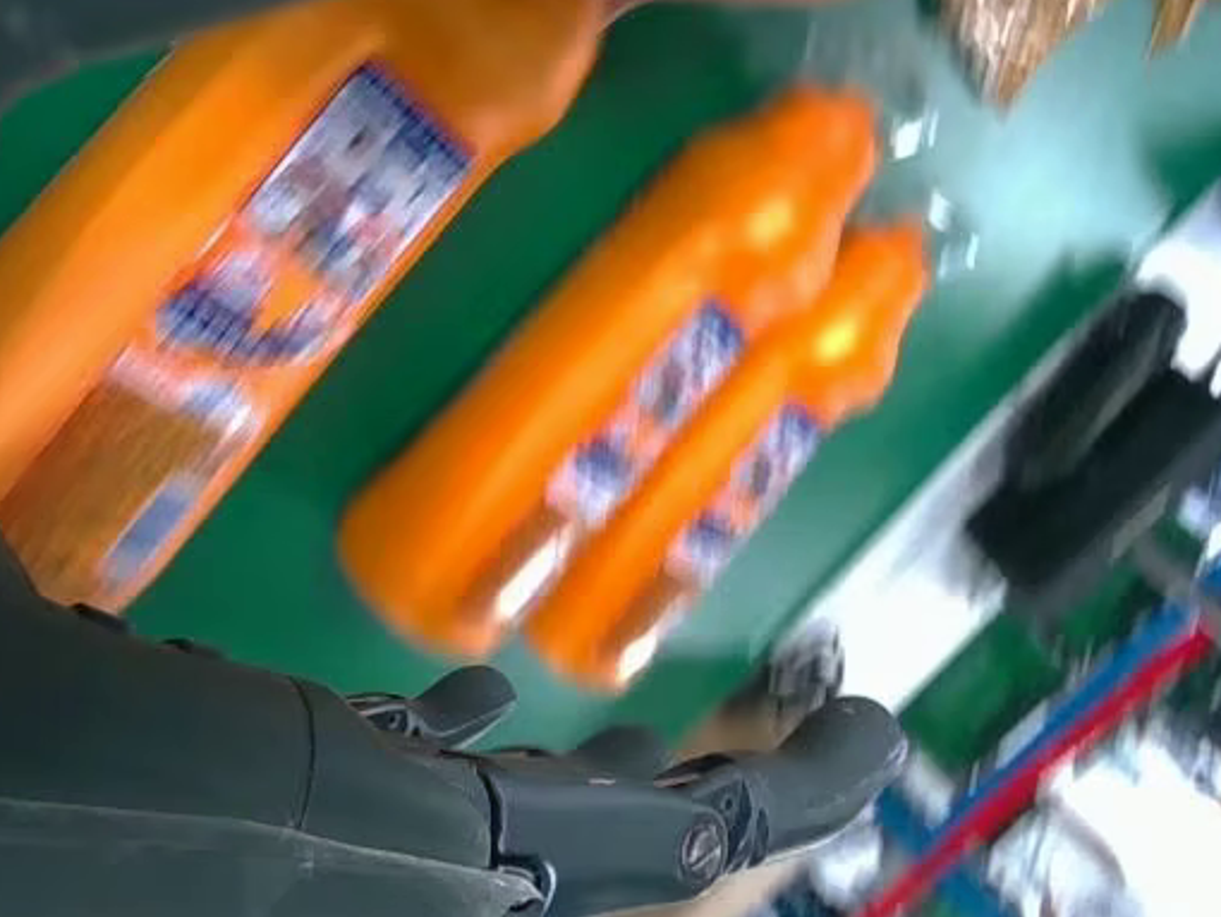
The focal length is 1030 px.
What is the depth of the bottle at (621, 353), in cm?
40.8
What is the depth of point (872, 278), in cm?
48.5
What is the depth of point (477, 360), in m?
0.43
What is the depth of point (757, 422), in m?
0.49
